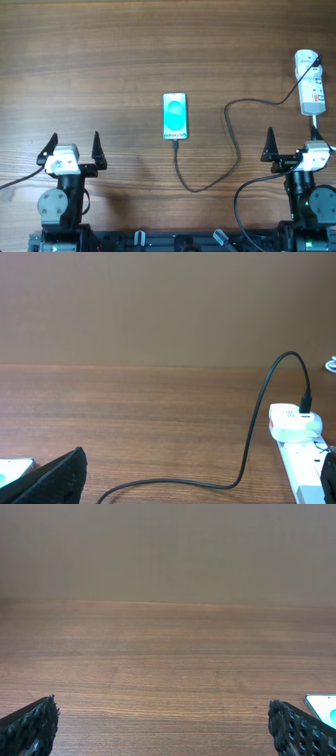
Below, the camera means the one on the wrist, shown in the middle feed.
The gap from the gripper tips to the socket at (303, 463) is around 262 mm.
